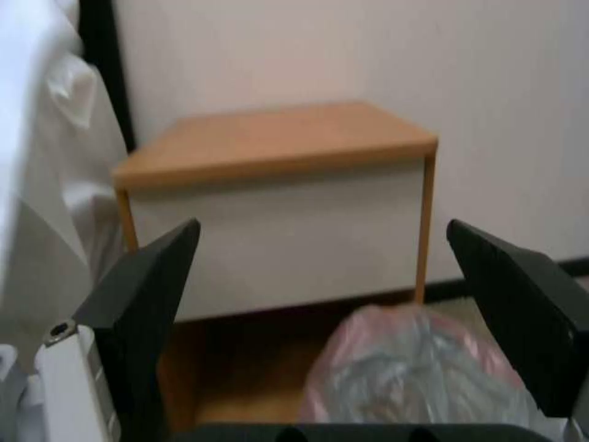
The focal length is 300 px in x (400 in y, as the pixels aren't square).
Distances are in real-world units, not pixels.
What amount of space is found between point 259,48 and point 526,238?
78.4cm

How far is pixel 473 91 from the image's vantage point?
679 millimetres

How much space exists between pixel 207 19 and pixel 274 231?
405 millimetres

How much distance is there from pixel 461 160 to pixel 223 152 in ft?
2.01

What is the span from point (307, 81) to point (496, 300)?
1.961ft

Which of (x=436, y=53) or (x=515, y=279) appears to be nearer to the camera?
(x=515, y=279)

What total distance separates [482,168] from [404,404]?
2.113 feet

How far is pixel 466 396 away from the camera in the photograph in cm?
26.7

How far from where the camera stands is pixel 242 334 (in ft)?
2.26

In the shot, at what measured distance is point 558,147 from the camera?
2.414ft

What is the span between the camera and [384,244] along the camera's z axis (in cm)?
39.1

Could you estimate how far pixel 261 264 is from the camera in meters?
0.38

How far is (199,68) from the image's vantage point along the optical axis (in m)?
0.61

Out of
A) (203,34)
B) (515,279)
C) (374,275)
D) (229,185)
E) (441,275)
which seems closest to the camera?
(515,279)

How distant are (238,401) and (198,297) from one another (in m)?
0.25

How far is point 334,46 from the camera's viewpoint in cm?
62.5

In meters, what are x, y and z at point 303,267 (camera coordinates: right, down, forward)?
(0.012, 0.044, 0.387)

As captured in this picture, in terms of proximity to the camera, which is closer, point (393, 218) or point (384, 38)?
point (393, 218)

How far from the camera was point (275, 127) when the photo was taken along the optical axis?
1.510ft

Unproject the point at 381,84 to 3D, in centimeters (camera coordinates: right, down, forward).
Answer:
(19.2, -22.6, 65.6)

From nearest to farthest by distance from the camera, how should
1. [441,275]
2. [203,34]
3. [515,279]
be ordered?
1. [515,279]
2. [203,34]
3. [441,275]

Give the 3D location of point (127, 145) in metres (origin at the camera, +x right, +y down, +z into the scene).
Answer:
(-0.339, -0.117, 0.611)
